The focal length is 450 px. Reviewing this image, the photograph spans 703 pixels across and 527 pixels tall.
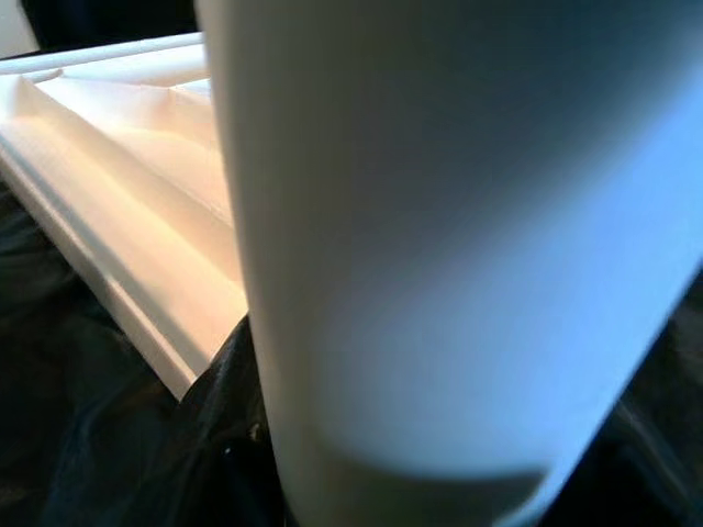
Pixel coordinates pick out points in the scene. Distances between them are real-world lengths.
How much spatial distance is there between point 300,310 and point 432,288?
0.66 inches

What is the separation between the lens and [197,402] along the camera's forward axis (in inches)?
2.52

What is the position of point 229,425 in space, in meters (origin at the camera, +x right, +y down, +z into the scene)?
(-0.016, 0.023, 0.060)

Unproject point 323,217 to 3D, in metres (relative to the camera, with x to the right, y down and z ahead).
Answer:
(-0.003, -0.004, 0.048)

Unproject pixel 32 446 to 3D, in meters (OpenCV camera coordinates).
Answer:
(-0.088, 0.052, 0.124)

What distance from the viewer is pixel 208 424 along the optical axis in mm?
61

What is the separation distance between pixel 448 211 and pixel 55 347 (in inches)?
6.39

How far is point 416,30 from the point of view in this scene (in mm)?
39

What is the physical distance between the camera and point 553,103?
41mm

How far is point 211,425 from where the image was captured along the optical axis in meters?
0.060

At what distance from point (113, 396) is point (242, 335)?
0.309 ft

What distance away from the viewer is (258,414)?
6.2 centimetres

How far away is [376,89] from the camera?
1.64 inches

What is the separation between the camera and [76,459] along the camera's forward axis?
0.124m

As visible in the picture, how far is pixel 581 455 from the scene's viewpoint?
2.37 inches
